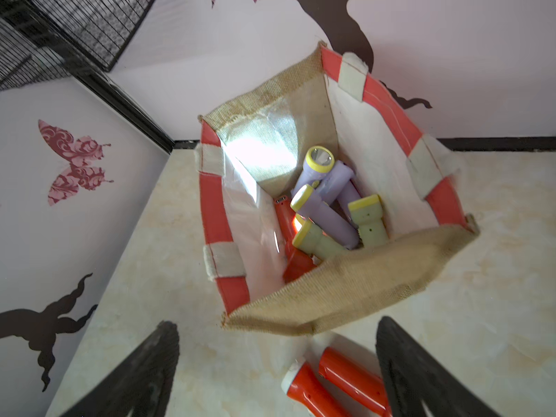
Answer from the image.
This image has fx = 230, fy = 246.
* **L/R offset from the jaws to the lilac flashlight at (309, 206):** right 1.9 inches
